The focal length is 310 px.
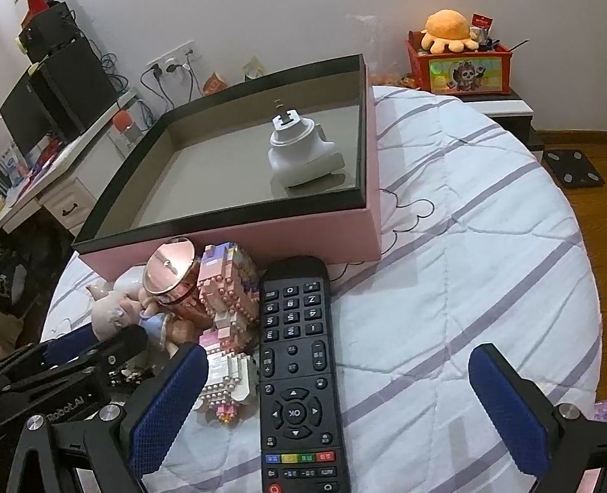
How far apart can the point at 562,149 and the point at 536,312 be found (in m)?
1.526

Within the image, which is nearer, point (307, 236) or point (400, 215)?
point (307, 236)

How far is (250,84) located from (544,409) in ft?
1.319

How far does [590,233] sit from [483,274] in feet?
3.721

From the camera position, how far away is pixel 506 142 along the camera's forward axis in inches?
8.83

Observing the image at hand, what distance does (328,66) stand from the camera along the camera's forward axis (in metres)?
0.316

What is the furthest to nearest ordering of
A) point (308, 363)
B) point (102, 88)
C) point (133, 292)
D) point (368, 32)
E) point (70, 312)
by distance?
1. point (102, 88)
2. point (368, 32)
3. point (70, 312)
4. point (133, 292)
5. point (308, 363)

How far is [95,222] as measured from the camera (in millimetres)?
282

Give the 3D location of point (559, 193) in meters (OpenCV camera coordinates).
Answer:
(0.198, -0.045, 0.182)

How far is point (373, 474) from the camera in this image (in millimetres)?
118

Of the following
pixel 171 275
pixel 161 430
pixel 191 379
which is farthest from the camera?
pixel 171 275

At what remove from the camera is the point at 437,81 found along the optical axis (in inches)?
33.03

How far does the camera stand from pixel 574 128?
1018 mm

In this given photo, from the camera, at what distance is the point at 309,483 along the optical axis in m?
0.117

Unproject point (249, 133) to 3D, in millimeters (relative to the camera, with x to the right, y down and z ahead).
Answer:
(-69, -139, 364)

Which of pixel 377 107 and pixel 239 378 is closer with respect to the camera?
pixel 239 378

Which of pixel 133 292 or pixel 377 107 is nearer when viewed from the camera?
pixel 133 292

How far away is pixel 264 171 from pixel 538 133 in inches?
57.24

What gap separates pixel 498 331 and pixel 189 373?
0.150m

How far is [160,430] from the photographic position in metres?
0.072

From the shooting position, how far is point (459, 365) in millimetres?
137

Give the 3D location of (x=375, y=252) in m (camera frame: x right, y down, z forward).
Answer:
(0.045, 0.004, 0.192)

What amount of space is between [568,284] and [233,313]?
201mm
